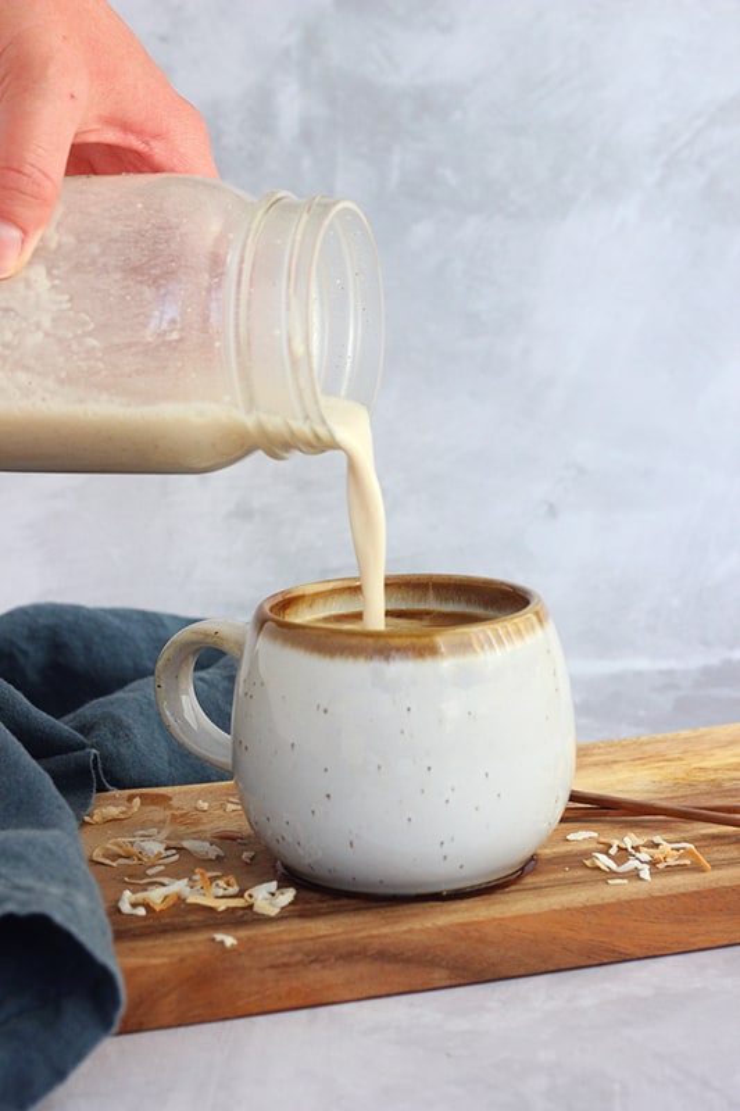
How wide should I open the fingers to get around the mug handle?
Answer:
1.0 inches
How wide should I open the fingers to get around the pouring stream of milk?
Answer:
0.4 inches
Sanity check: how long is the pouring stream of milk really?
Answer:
2.7 inches
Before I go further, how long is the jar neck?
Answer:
2.8 inches
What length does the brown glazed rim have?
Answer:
3.3 inches
